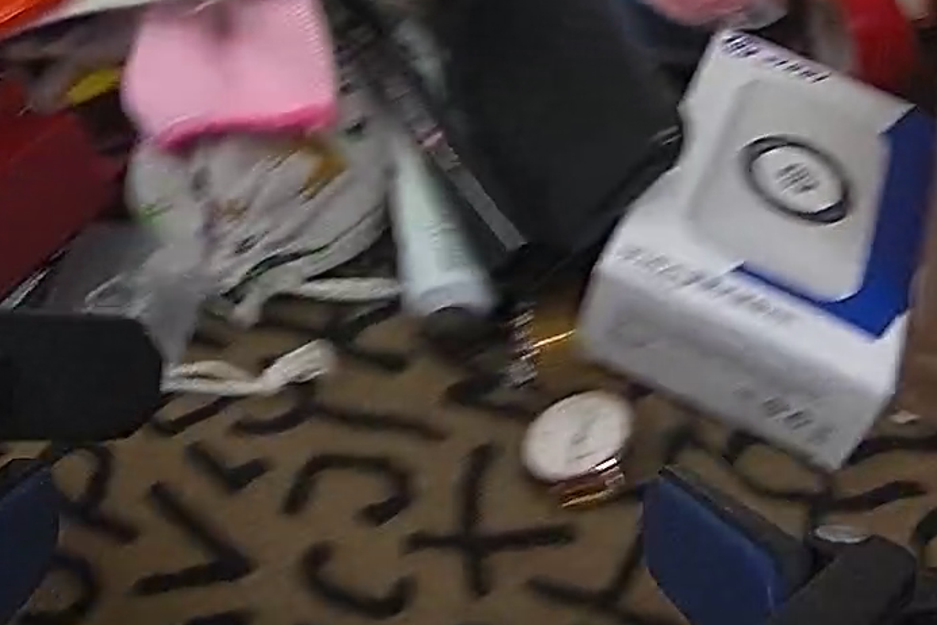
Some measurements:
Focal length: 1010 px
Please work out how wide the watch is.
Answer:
about 2.6 cm
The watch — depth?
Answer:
about 23.1 cm
